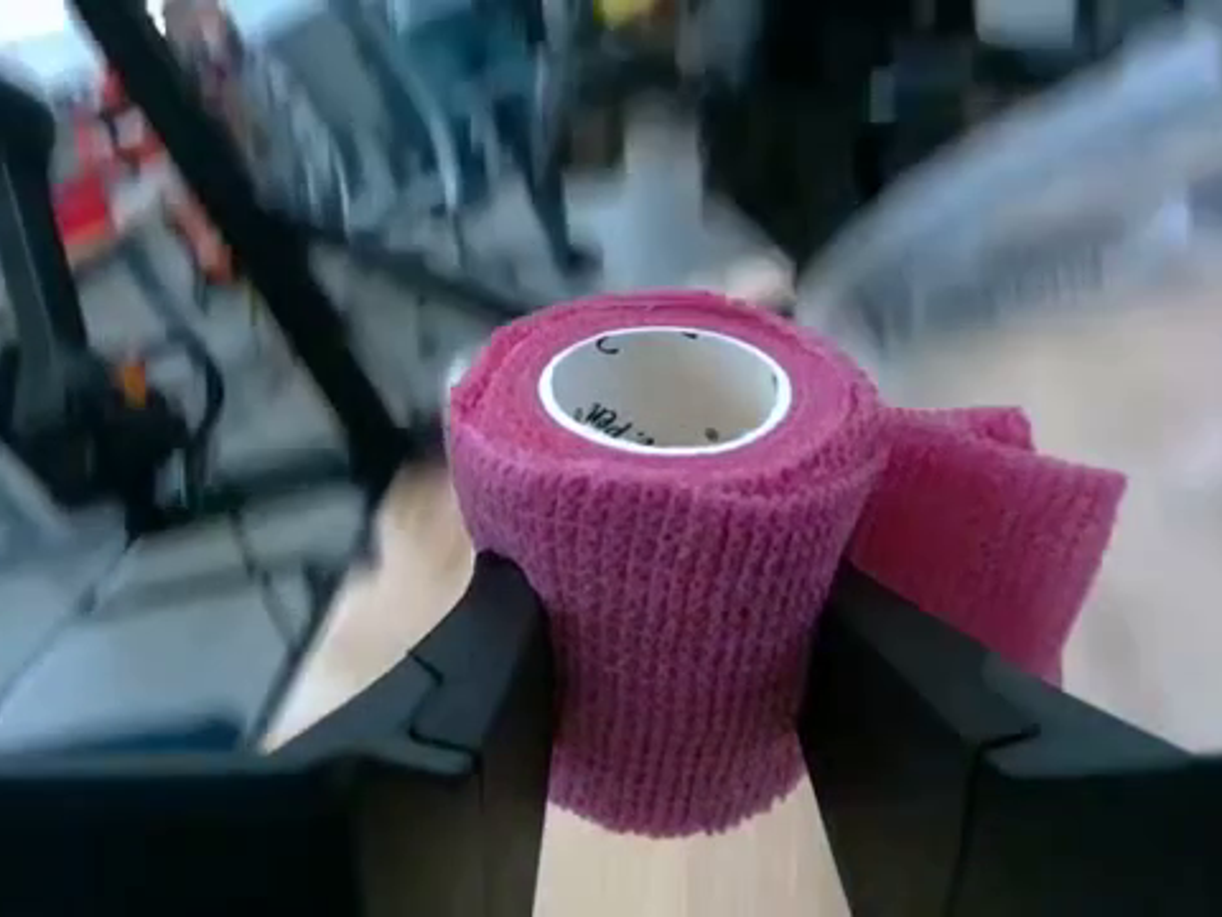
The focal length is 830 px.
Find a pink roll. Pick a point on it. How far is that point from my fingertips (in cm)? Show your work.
Where the fingertips would meet: pixel (668, 596), depth ~ 10.9 cm
Pink roll: pixel (670, 459), depth ~ 8.3 cm
Forward = object depth - fingertip depth = 8.3 - 10.9 = -2.6 cm
Right of the fingertips ~ -0.2 cm
Down from the fingertips ~ -1.8 cm
Straight-line distance = sqrt(forward**2 + right**2 + down**2) = sqrt((-2.6)**2 + (-0.2)**2 + (-1.8)**2) = 3.2 cm
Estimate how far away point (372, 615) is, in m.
0.521
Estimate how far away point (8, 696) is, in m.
2.079
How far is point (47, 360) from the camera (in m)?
0.668
